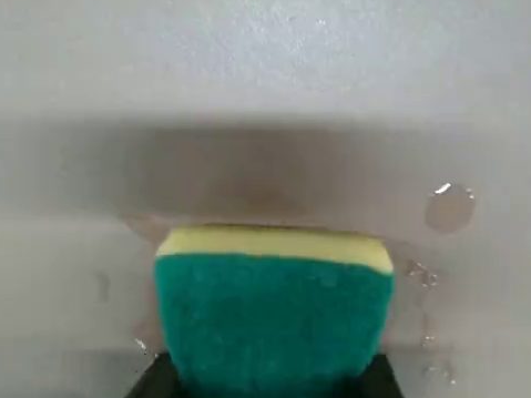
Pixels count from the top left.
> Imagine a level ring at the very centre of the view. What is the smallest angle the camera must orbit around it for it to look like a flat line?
Approximately 77°.
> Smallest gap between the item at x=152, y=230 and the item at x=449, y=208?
Approximately 9 centimeters.
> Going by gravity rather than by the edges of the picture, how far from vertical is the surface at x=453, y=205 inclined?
Approximately 90°.
